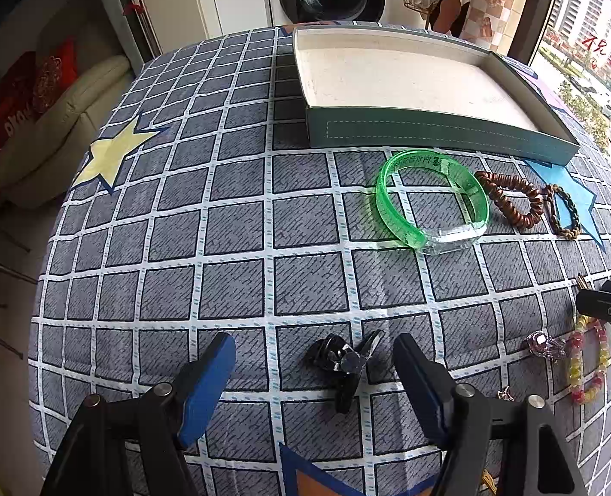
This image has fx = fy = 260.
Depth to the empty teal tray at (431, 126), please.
The camera is 6.3 inches from the empty teal tray at (431, 126).
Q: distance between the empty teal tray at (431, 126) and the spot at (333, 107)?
2.8 inches
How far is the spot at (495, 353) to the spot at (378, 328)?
It comes to 2.9 inches.
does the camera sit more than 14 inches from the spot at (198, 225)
No.
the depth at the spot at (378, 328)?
4.9 inches, roughly.
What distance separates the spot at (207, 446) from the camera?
That's 4.0 inches.
